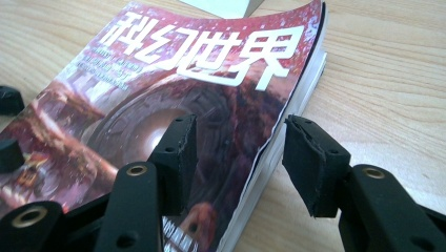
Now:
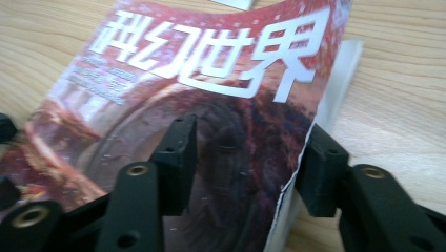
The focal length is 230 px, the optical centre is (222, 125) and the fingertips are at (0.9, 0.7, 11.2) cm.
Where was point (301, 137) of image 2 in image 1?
[275, 115]
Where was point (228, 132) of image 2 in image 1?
[216, 112]
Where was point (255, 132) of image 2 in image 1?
[238, 112]
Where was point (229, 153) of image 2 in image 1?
[216, 128]
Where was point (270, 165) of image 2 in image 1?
[250, 135]
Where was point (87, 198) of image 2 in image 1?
[89, 166]
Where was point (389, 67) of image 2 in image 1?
[345, 78]
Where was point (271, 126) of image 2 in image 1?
[252, 107]
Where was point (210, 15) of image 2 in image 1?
[208, 20]
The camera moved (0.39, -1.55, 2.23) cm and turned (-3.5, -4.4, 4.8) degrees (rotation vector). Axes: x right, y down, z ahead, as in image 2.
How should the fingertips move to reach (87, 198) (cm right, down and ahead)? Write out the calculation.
Same point in image 1: (89, 166)
Lens distortion: small
With the camera's turn undone = (89, 166) rotated by (3.5, 4.4, -4.8) degrees = (116, 160)
Shift in y = 160 − 198 = -38 px
Pixels from centre = 160 − 125 = 35 px
Depth = (focal length × move down − pixels from centre × move ahead) ÷ shift = (230 × (-1.55) − 35 × 2.23) ÷ (-38) = (-356.5 − 78.05) ÷ (-38) = -434.55 ÷ (-38) = 11.4 cm
Right of the camera = (x − centre x) × depth ÷ focal length = (87 − 222) × 11.4 ÷ 230 = -6.7 cm
Down from the camera = (y − centre y) × depth ÷ focal length = (198 − 125) × 11.4 ÷ 230 = 3.6 cm
From the fingertips = (right, down, depth) − fingertips = (-6.7, 3.6, 11.4) − (0.9, 0.7, 11.2) = (-7.6, 2.9, 0.2) cm
Would closing now pinch that exact spot? no
